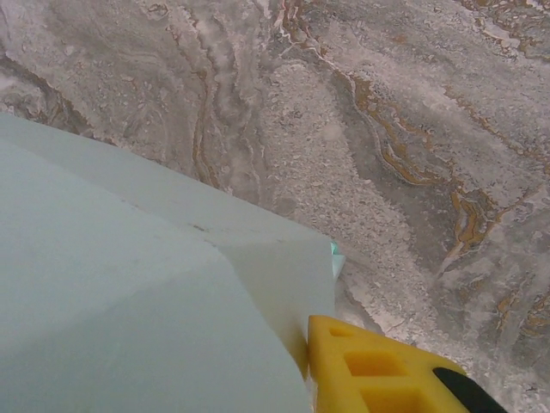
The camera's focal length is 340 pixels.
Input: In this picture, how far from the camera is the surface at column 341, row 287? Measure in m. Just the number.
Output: 0.185
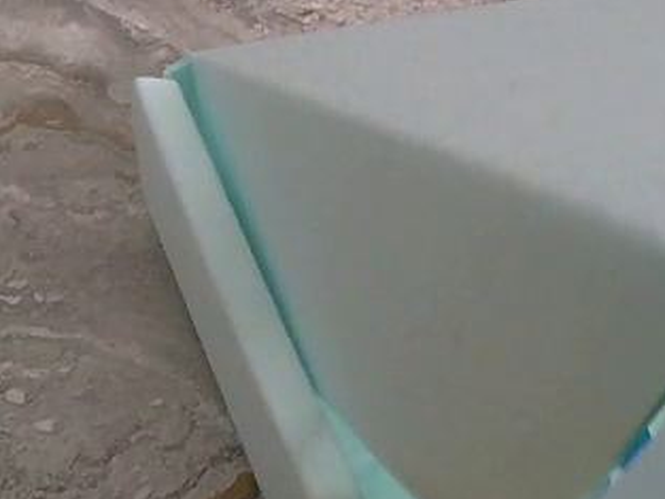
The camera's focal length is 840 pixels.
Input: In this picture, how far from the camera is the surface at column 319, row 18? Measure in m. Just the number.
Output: 0.192
